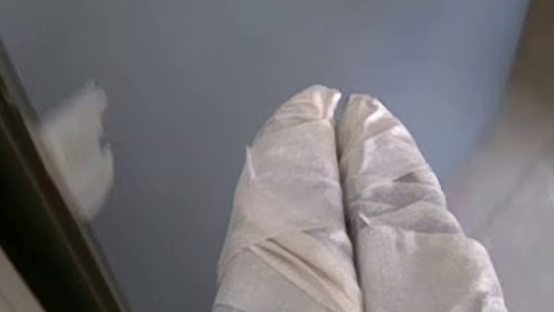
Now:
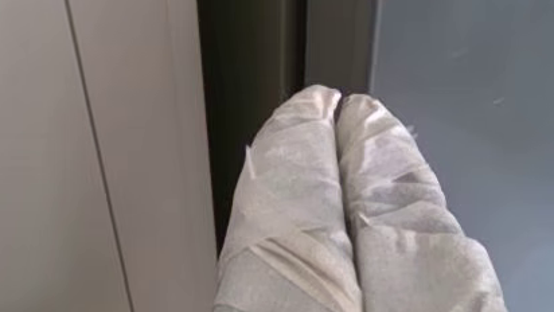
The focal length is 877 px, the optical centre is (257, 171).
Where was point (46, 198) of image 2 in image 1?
out of view
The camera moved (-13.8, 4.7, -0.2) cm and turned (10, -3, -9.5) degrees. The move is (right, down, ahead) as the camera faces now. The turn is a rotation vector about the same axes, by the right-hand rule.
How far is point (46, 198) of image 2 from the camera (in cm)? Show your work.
Same point in image 1: out of view, so can't triangulate
Estimated depth ≈ 40.4 cm
